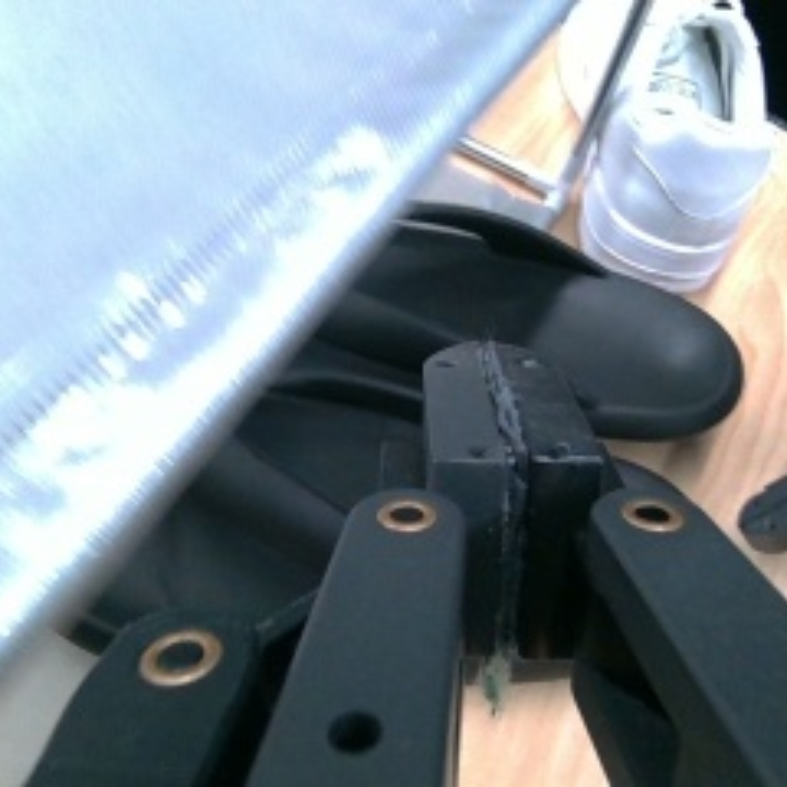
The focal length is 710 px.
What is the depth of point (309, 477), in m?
0.282
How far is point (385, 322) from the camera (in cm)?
31.2
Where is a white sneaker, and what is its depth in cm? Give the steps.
Pixel: (686, 142)
Edge pixels: (610, 113), (764, 168)
Span in pixels = √((764 − 610)² + (168 − 113)²) = 164 px
True span ≈ 8.1 cm
Distance = focal length × true span / span in pixels = 710 × 8.1 / 164 = 35.1 cm
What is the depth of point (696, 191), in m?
0.344
